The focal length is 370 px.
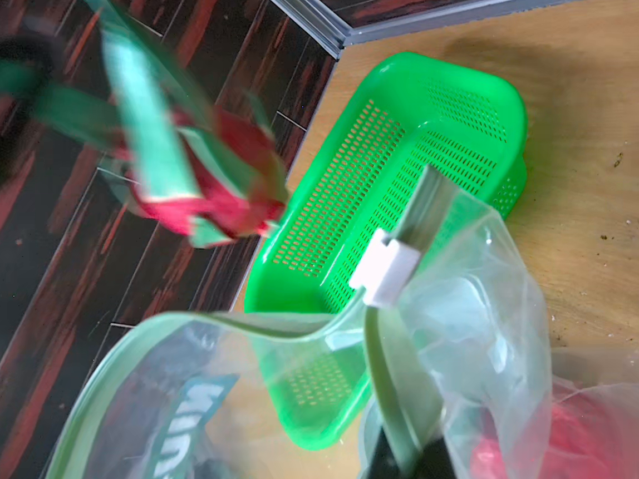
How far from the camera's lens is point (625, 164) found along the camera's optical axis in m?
0.280

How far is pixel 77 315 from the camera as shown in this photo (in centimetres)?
73.5

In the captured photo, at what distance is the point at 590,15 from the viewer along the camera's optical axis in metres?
0.343

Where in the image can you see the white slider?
(386, 273)

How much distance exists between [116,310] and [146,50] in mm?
627

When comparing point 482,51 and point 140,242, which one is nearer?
point 482,51

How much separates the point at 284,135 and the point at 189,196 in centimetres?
60.9

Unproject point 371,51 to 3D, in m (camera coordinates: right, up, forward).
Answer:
(0.101, 0.331, 0.672)

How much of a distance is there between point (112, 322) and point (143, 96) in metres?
0.624

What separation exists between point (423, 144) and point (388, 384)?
17.57 inches

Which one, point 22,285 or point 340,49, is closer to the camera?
point 22,285

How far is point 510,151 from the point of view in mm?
275

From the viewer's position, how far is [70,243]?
0.702 metres

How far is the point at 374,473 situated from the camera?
0.244 feet

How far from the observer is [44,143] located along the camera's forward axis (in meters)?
0.648

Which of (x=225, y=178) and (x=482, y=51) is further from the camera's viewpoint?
(x=482, y=51)

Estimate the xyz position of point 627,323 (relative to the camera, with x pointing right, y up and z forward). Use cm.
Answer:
(24.1, -6.3, 25.5)

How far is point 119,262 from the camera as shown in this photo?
0.744 meters
